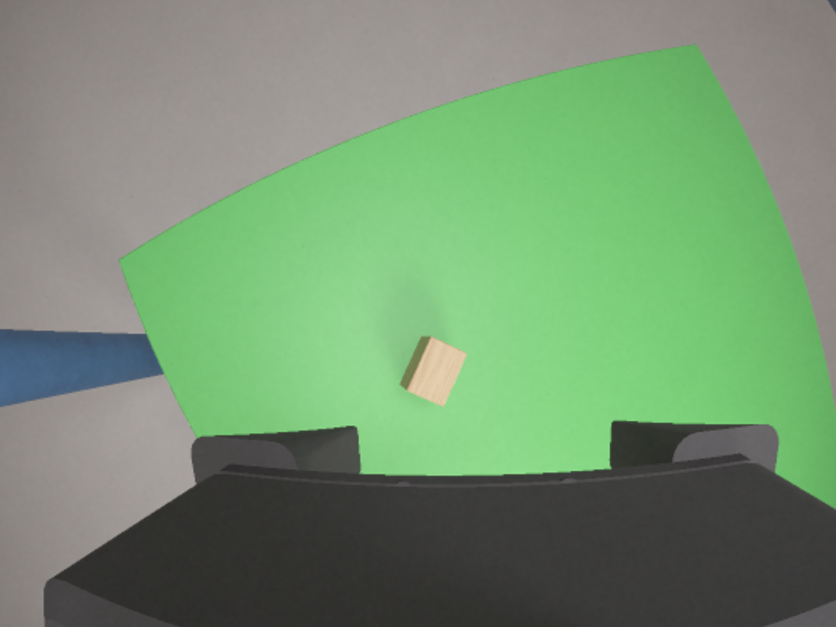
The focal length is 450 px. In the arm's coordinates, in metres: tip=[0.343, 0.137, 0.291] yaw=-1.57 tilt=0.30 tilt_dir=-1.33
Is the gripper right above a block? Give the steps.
Block: at (432, 370)
Where the gripper would land: (398, 380)
Gap right in the image ≈ 0.021 m
Gap up in the image ≈ 0.012 m
Image right, in the arm's axes = (cos(yaw), sin(yaw)) = (cos(-1.57), sin(-1.57)) = (0.001, -1.000)
Image up, in the arm's axes = (-sin(yaw), cos(yaw)) = (1.000, 0.001)
Move = gap right × image right + gap up × image up = 0.021 × (0.001, -1.000) + 0.012 × (1.000, 0.001) = (0.012, -0.021) m
Goal = tip + move = (0.343, 0.137) + (0.012, -0.021) = (0.355, 0.116) m
Length of the move = √(0.012² + (-0.021)²) = 0.024 m
Lined up (within 0.02 m)? 0.024 ≥ 0.02, so no
